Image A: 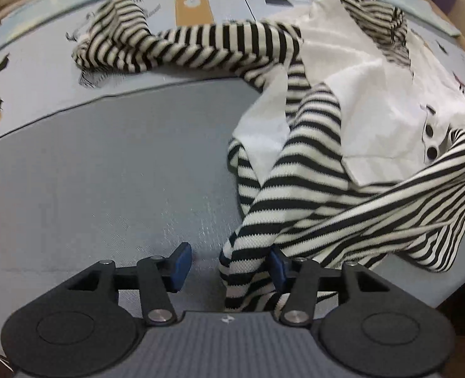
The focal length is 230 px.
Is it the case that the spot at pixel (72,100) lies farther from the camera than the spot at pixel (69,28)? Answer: no
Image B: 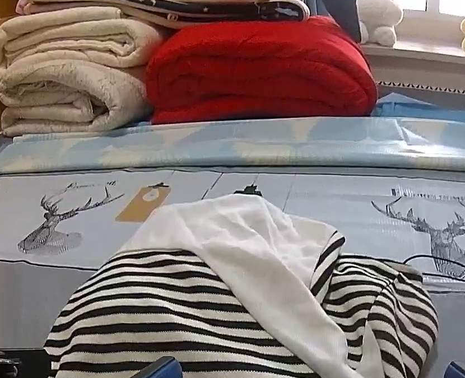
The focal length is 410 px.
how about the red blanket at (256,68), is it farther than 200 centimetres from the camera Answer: no
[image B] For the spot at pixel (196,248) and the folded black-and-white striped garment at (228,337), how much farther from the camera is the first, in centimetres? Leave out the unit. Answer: 8.2
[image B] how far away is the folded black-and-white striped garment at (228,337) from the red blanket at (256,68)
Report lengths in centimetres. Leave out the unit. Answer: 76.7
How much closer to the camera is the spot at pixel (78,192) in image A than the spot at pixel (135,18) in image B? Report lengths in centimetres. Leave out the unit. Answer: 89.4
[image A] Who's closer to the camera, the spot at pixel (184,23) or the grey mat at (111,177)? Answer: grey mat at (111,177)
